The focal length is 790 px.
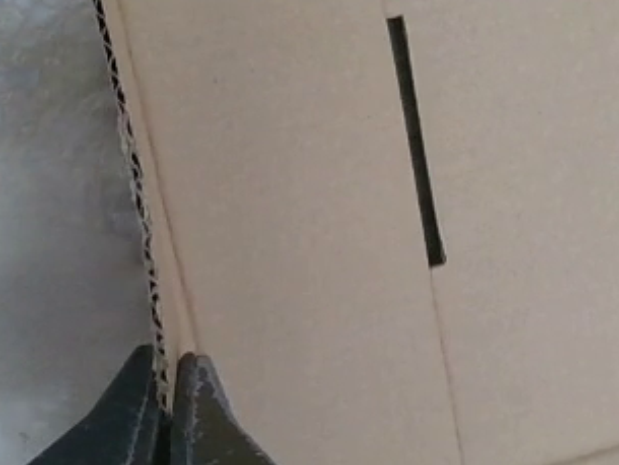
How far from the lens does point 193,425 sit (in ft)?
0.333

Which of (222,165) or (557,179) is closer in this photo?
(222,165)

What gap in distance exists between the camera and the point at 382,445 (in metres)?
0.208

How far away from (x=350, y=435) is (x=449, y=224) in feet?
0.194

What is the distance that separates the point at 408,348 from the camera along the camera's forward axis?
8.09 inches

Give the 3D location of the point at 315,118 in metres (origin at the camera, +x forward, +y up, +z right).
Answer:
(0.188, 0.027, 0.001)

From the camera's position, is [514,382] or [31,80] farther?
[514,382]

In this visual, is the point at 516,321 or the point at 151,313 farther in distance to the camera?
the point at 516,321

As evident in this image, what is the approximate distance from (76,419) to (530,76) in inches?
5.45

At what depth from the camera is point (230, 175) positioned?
0.588 feet

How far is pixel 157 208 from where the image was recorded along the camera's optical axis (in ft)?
0.566

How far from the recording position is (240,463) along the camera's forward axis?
9.0 centimetres

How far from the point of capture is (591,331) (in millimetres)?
216

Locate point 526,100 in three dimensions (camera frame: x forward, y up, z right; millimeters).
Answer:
(202, 32, 53)

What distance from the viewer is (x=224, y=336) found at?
185 millimetres

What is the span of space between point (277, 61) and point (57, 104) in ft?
0.165

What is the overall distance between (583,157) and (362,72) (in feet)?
0.202

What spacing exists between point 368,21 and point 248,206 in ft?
0.171

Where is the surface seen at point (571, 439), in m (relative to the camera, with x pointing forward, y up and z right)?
(0.220, -0.055, 0.069)

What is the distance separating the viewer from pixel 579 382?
0.217 meters
